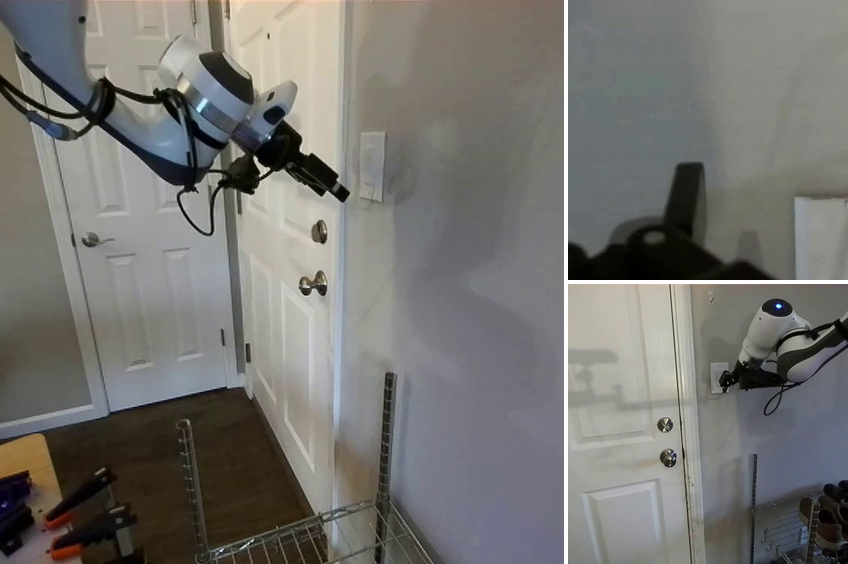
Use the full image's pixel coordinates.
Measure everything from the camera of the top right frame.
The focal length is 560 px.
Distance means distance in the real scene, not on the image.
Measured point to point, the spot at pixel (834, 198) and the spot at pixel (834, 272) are 1.3 inches apart.
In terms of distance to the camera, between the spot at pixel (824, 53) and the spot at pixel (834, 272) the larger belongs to the spot at pixel (824, 53).
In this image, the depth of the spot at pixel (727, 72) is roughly 10.8 inches.
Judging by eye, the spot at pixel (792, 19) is 11.0 inches from the camera.
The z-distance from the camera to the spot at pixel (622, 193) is 10.4 inches.
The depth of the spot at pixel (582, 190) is 10.5 inches.
